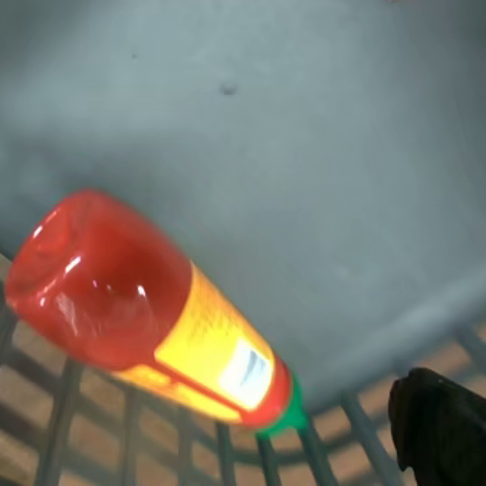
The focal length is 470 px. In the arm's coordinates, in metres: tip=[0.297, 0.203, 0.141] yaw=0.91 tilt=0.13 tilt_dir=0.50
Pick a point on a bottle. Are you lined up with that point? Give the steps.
Bottle: pixel (112, 294)
Spot straight below the gripper: (146, 170)
Error right in the picture ≈ -0.015 m
Error up in the picture ≈ -0.025 m
Picture right, in the arm's axes = (cos(yaw), sin(yaw)) = (cos(0.91), sin(0.91)) = (0.614, 0.790)
Picture up, in the arm's axes = (-sin(yaw), cos(yaw)) = (-0.790, 0.614)
Move = error right · picture right + error up · picture up = -0.015 · (0.614, 0.790) + (-0.025) · (-0.790, 0.614) = (0.011, -0.027) m
Target = tip + move = (0.297, 0.203) + (0.011, -0.027) = (0.308, 0.176) m
Distance to move = √(0.011² + (-0.027)²) = 0.029 m
Lined up (within 0.02 m)? 0.029 ≥ 0.02, so no
